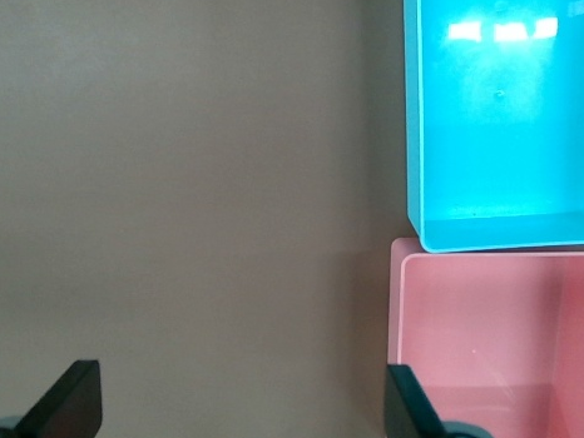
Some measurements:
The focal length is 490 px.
Looking at this photo, what's the depth of point <154, 239>? Answer: Looks like 61.6 centimetres.
Can you see the pink bin? Write 1 for yes and 0 for no. Answer: 1
